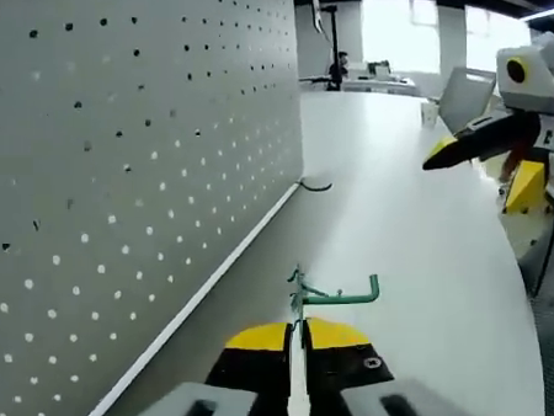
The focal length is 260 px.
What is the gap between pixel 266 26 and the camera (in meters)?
0.273

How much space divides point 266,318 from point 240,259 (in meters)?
0.093

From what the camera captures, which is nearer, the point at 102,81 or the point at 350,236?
the point at 102,81

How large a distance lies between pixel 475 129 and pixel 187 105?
10.75 inches

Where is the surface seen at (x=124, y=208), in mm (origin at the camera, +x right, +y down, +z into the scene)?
(-108, 1, 162)

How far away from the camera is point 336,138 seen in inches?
27.35

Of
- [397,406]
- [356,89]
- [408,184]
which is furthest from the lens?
[356,89]

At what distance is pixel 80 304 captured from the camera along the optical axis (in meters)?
0.130

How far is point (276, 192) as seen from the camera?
385 millimetres

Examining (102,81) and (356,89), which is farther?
(356,89)

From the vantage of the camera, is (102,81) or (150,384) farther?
(150,384)

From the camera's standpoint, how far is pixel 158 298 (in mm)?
200

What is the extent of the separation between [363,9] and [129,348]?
234.71 inches

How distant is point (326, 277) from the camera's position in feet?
0.872

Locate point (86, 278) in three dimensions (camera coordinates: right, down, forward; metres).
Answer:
(-0.128, 0.048, 0.136)

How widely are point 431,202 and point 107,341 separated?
0.450 metres

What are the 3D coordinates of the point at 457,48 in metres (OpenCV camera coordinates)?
(3.615, -3.230, 3.582)

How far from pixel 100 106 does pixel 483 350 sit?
0.350 meters

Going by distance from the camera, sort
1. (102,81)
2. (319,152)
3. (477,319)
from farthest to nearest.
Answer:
(319,152) → (477,319) → (102,81)

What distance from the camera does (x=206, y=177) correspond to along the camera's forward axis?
9.42 inches

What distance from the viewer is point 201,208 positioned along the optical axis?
0.787ft

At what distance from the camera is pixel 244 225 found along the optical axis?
1.044 feet

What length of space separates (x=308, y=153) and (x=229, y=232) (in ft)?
1.211
